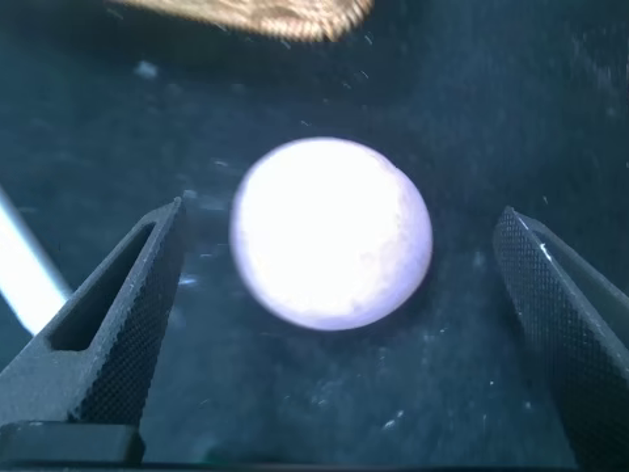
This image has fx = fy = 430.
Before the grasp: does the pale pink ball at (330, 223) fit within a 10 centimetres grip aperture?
Yes

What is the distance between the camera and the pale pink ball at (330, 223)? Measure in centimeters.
12.9 centimetres

